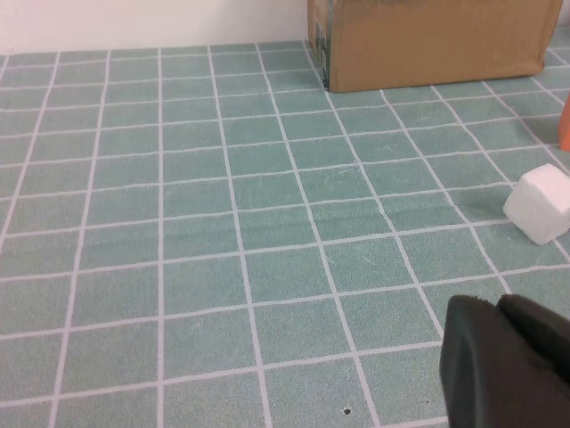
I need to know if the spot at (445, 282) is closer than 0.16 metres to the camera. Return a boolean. false
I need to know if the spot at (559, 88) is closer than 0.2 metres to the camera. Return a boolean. false
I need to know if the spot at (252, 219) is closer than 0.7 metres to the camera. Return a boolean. true
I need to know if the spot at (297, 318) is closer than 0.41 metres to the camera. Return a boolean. true
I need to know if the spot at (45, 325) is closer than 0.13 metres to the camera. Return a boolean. false
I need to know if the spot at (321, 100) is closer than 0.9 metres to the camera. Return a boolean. true
